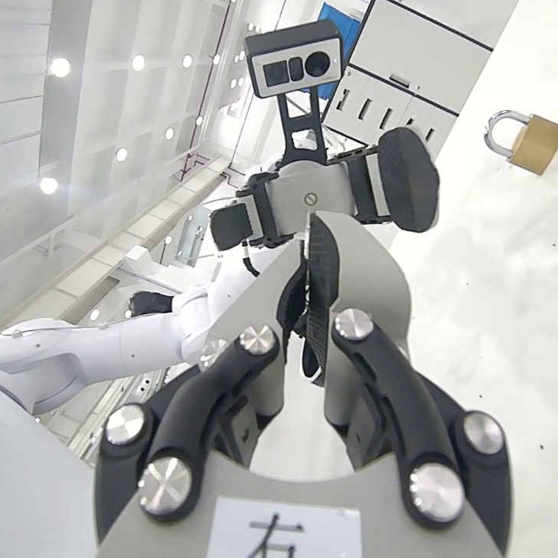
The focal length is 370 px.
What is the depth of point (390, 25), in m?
1.94
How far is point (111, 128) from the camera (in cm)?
455.0
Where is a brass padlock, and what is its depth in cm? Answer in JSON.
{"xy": [536, 145], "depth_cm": 30.5}
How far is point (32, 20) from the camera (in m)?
3.04
